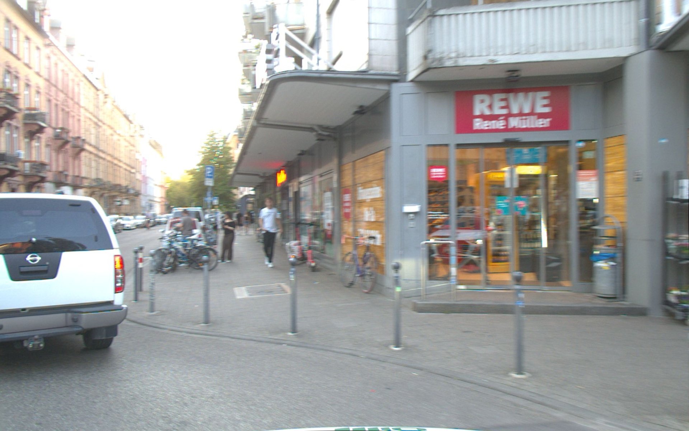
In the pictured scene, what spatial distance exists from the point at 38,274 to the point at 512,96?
7186 millimetres

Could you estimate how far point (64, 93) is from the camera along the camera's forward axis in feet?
173

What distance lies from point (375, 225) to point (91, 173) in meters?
60.9

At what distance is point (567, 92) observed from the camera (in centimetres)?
919

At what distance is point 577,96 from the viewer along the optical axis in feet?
30.0

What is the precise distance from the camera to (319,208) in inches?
651

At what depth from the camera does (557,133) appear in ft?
30.1

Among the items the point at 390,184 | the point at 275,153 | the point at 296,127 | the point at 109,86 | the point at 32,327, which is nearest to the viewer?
the point at 32,327

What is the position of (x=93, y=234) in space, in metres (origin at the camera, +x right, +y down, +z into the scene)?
(-2.65, 0.22, 5.96)

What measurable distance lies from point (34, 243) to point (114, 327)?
3.61 feet

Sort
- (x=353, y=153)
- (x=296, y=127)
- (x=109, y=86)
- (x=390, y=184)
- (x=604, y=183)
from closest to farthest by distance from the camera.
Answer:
(x=604, y=183)
(x=390, y=184)
(x=353, y=153)
(x=296, y=127)
(x=109, y=86)

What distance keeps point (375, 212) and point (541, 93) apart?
3.60 meters

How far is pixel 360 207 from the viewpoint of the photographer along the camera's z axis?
12.1 m

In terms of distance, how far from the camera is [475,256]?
32.5 feet

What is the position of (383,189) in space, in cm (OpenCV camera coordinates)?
(60, -39, 1044)

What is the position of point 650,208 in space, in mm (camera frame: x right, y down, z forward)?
(4110, -52, 7943)

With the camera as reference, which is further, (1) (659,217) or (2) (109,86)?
(2) (109,86)

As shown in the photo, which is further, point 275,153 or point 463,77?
point 275,153

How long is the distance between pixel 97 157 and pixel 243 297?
208ft

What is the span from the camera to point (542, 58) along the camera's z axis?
8541 mm

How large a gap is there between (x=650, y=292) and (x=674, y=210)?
1.12m

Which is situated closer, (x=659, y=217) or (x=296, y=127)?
(x=659, y=217)

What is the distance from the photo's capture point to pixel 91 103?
65.0 meters
